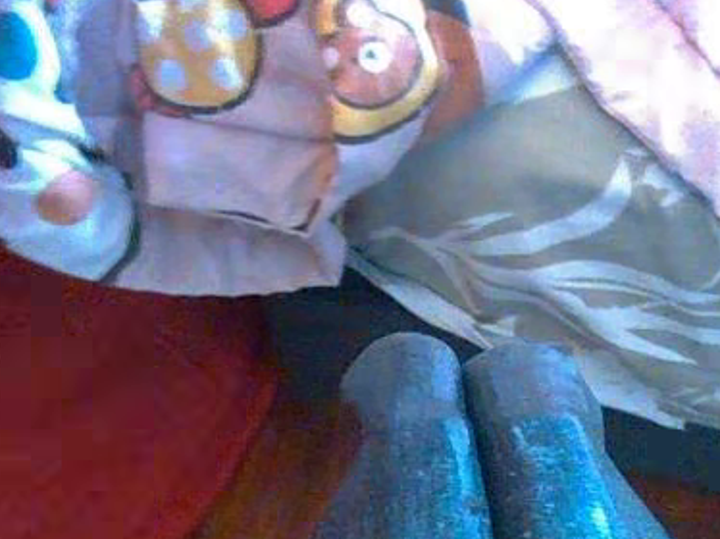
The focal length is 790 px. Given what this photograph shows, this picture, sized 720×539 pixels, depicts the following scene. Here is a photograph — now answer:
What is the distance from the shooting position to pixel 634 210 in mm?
425

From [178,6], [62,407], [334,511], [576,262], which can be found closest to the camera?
[334,511]

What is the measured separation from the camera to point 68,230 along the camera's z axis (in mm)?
399

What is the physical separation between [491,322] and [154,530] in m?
0.335

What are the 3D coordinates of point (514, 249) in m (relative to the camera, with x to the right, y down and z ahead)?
(0.091, -0.012, 0.460)

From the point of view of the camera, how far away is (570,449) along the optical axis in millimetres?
67

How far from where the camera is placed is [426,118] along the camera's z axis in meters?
0.386

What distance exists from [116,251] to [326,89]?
5.66 inches

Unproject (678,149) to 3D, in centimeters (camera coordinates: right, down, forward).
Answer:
(16.4, -6.2, 39.9)

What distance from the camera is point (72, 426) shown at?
523 millimetres

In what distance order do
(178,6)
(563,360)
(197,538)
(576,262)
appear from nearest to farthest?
(563,360)
(178,6)
(576,262)
(197,538)

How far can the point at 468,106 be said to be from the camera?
397mm

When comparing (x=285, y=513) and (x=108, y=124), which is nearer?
(x=108, y=124)

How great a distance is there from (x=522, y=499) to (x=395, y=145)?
0.330 meters

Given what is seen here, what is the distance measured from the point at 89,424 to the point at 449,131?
0.318 meters

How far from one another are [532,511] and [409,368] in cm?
2.9

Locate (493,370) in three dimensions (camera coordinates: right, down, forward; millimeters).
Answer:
(15, 12, 88)

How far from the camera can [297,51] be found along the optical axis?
384 mm

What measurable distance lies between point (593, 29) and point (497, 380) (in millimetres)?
359

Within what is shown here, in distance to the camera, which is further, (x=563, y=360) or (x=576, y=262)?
(x=576, y=262)

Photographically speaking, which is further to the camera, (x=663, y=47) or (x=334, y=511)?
(x=663, y=47)

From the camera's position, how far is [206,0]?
15.30 inches

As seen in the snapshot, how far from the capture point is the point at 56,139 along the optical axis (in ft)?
1.271
